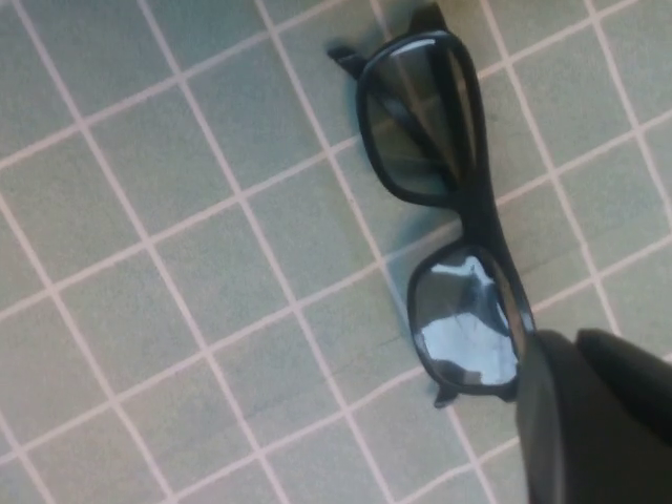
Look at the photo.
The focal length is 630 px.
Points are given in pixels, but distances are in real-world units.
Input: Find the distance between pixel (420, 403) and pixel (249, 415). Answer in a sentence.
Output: The distance is about 0.074 meters.
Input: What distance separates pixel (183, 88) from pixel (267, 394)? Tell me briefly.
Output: Roughly 0.128 meters in a straight line.
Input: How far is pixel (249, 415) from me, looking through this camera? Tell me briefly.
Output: Roughly 0.269 meters.
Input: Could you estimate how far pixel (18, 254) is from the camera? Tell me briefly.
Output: About 0.248 meters from the camera.
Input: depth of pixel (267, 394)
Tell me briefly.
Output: Roughly 0.269 meters from the viewpoint.
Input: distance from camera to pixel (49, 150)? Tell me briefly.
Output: Close to 0.244 meters.
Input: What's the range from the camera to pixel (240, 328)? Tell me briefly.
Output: Roughly 0.264 meters.
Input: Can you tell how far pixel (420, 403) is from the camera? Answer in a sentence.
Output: I'd estimate 0.278 meters.
